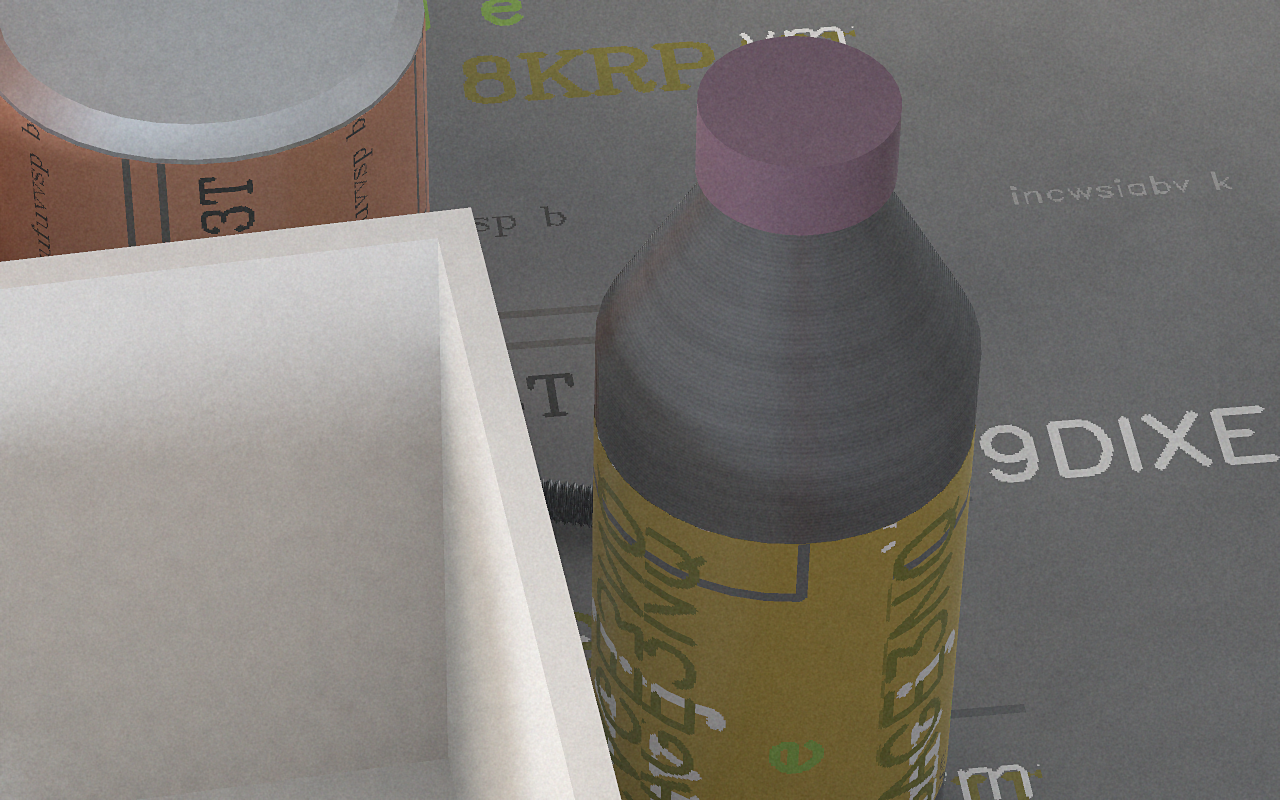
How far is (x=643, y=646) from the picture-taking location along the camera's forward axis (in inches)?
29.34

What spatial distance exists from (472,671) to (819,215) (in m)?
0.105

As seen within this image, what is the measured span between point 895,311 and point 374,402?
89 mm

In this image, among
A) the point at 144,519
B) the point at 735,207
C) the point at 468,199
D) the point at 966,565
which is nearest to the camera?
the point at 735,207

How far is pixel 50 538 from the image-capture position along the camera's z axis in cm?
75.1

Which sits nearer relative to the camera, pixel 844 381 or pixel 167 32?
pixel 844 381

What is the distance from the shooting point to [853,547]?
2.361ft

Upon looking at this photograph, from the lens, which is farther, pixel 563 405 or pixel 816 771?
pixel 563 405

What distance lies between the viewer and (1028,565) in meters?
0.843

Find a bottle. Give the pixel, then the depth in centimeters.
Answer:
[783, 456], 70.6 centimeters

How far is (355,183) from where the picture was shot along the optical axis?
77.5 cm

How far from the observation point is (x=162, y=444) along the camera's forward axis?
0.742 m

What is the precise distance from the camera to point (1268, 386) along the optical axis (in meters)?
0.878

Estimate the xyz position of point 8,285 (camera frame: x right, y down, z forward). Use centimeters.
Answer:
(-9.5, -1.7, 71.4)

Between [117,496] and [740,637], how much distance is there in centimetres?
10.1

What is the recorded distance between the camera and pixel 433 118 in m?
0.930

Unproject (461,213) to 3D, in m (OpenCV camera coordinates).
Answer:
(-0.027, -0.028, 0.728)

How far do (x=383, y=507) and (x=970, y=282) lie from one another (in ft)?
0.578
